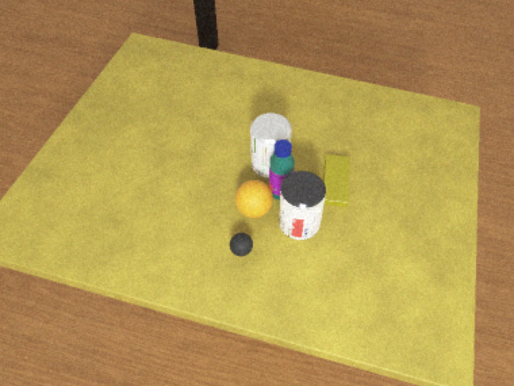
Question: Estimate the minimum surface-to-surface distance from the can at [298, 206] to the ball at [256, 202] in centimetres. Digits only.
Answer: 1.6

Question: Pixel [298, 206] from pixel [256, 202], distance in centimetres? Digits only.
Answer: 9.3

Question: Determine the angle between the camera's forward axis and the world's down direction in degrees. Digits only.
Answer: 35

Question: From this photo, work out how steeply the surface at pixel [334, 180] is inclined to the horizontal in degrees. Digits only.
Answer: 0

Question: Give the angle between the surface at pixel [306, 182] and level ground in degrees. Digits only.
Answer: 0

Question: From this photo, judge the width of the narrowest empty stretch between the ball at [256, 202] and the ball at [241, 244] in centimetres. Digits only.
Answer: 3.3

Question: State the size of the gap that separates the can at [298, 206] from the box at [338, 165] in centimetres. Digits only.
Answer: 2.1

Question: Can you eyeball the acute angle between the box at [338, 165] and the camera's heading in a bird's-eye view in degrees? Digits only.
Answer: 9

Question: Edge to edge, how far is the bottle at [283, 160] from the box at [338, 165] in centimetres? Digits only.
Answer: 5.8

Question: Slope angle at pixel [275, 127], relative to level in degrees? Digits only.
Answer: 0

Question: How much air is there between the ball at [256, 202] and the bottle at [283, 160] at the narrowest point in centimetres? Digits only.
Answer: 0.9

